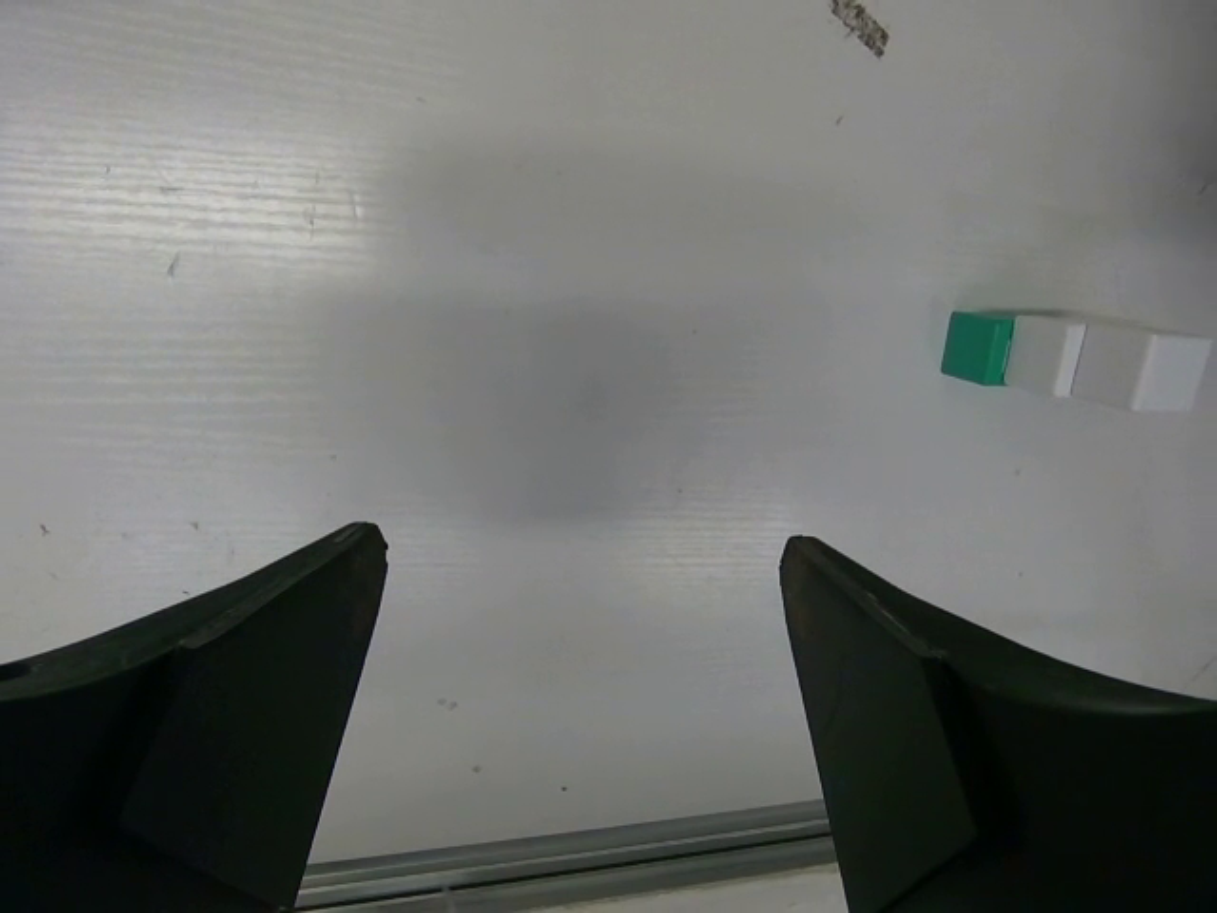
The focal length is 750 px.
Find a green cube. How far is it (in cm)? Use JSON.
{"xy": [978, 337], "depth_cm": 33.2}
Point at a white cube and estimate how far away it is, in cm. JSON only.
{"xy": [1138, 369], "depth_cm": 27.5}
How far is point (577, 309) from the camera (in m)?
0.301
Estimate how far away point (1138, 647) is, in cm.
44.8
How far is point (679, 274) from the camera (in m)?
0.308
